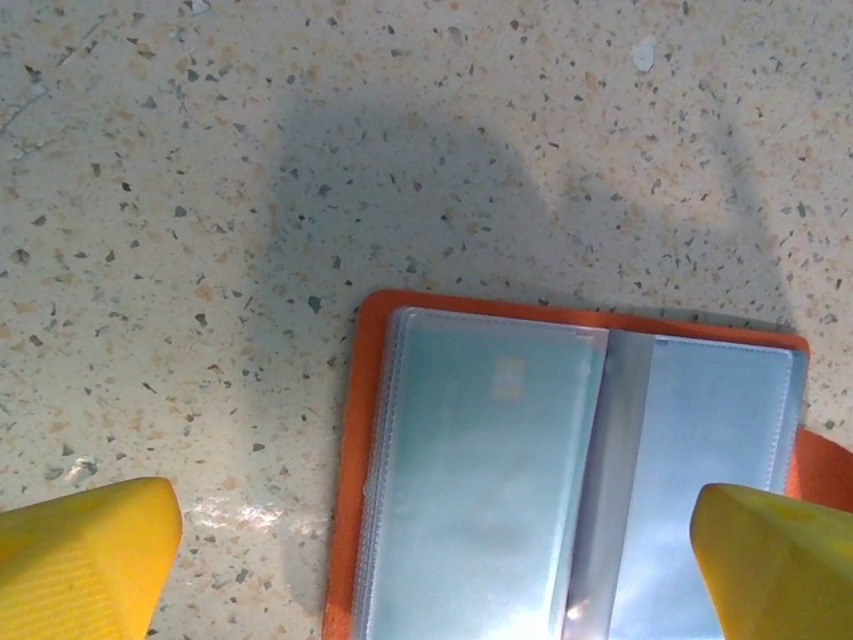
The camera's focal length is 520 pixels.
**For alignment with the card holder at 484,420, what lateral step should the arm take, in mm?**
13 millimeters right

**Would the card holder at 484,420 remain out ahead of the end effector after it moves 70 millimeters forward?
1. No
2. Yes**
1.

